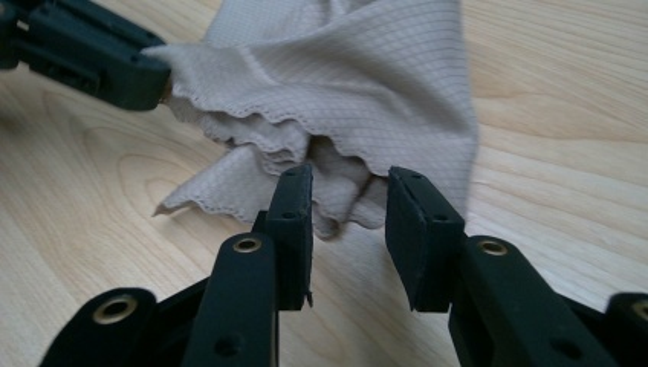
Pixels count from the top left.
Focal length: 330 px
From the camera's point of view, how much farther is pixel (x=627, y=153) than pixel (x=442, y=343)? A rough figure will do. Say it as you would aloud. twenty-five millimetres
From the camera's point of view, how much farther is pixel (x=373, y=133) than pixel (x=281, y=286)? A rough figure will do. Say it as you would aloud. thirty-four millimetres
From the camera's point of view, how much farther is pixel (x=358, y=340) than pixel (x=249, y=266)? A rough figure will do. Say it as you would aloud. forty-two millimetres
